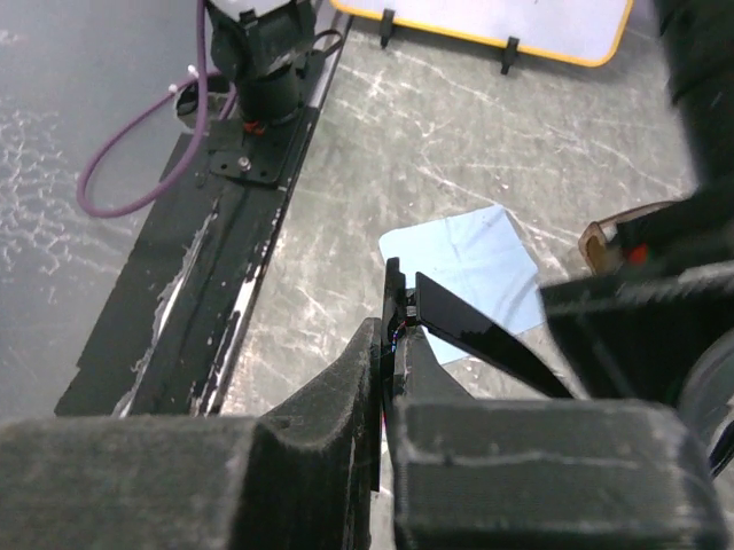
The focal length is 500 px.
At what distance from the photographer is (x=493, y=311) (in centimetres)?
44.4

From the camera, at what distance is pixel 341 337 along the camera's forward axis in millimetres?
436

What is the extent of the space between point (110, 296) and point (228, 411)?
5.91 inches

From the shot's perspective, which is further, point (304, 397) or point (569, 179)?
point (569, 179)

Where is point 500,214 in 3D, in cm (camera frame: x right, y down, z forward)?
(13.5, -6.1, 49.2)

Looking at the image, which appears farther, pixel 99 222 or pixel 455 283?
pixel 99 222

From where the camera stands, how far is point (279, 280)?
1.518 feet

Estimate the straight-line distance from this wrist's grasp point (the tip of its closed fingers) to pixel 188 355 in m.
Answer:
0.325

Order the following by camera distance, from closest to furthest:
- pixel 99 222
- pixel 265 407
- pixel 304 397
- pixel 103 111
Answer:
pixel 304 397, pixel 265 407, pixel 99 222, pixel 103 111

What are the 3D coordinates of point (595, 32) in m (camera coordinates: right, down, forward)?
(0.263, -0.279, 0.544)

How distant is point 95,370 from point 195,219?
0.512ft

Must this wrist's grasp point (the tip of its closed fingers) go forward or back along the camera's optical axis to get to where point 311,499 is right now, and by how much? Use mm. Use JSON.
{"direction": "back", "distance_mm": 99}

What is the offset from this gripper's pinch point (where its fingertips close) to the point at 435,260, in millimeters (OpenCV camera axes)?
(56, -32, 320)

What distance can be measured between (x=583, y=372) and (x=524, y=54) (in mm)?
550

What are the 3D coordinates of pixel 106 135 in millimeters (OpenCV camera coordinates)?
(-267, -144, 537)

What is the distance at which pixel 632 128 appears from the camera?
54.5cm

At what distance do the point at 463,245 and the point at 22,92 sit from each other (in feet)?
1.639

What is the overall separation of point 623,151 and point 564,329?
1.513 ft

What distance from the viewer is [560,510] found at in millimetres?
29

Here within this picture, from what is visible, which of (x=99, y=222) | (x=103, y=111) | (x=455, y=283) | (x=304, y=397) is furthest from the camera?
(x=103, y=111)

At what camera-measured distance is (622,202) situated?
1.636 ft

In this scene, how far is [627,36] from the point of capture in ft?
2.031

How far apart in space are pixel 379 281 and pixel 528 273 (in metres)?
0.142

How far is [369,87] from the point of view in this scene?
574mm

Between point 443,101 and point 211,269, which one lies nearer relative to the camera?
point 211,269

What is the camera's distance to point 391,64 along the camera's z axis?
1.939 feet

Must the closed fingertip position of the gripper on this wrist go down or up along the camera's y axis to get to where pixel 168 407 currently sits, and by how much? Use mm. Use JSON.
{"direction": "down", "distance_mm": 87}
